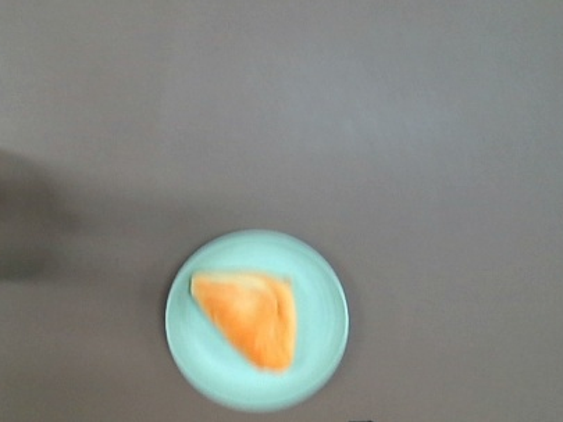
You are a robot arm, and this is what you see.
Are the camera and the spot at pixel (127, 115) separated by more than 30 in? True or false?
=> false
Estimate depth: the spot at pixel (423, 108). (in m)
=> 0.580 m
